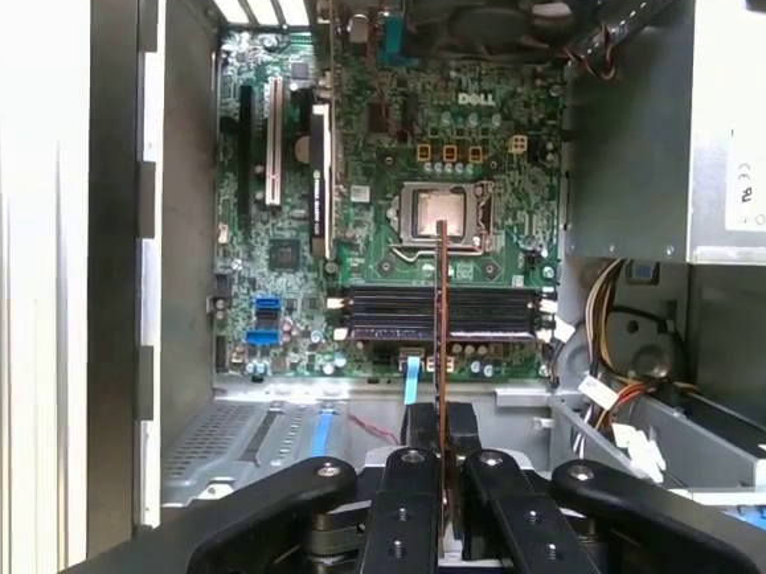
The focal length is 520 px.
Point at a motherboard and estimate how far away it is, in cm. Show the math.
Location: (372, 150)
Opposite edges: (217, 203), (557, 220)
Apparent span = √((557 − 217)² + (220 − 203)²) = 340 px
Physical span ≈ 24.4 cm
Depth = focal length × physical span / apparent span = 520 × 24.4 / 340 = 37.3 cm
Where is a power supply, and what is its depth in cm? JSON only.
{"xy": [637, 124], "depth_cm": 29.0}
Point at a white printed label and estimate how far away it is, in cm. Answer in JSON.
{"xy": [764, 139], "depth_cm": 24.1}
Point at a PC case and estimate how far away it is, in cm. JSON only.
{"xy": [121, 271], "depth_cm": 21.5}
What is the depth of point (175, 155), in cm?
30.0
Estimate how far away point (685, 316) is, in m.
0.40
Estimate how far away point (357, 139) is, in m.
0.37
